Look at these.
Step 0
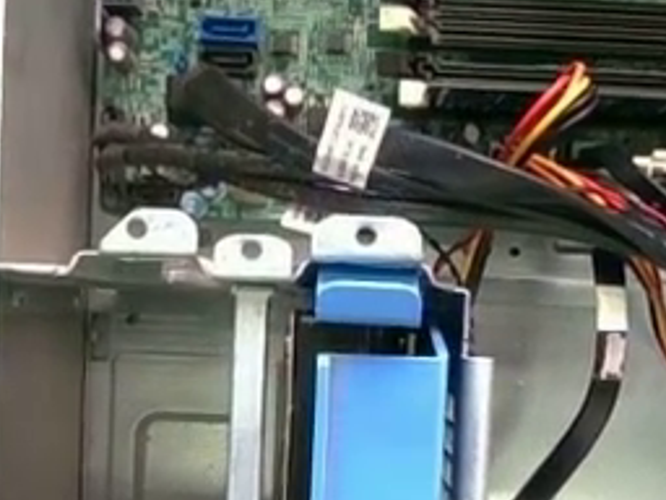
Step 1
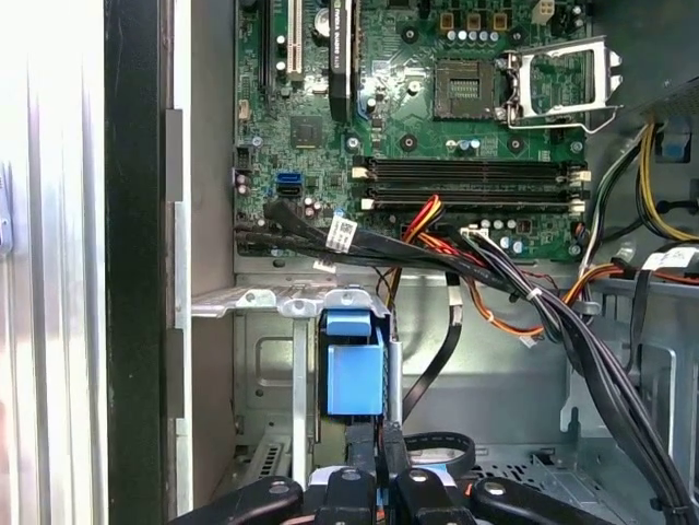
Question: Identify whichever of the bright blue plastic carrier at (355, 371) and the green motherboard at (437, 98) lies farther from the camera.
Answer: The green motherboard, by depth.

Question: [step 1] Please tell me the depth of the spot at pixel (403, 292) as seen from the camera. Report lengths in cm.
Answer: The depth is 31.8 centimetres.

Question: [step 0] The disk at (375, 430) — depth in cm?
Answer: Somewhere near 16.2 centimetres.

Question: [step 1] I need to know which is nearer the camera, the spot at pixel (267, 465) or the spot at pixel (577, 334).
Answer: The spot at pixel (577, 334) is closest.

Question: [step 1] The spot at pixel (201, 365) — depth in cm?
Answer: 23.6 centimetres, roughly.

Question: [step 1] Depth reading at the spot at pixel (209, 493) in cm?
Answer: It's roughly 23.7 centimetres from the lens.

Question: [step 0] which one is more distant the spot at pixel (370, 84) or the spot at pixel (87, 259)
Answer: The spot at pixel (370, 84), I'd say.

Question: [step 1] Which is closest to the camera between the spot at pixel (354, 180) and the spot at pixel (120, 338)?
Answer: That would be the spot at pixel (120, 338).

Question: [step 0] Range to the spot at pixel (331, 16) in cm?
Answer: 30.8 centimetres.

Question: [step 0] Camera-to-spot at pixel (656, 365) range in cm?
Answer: Its depth is about 31.8 centimetres.

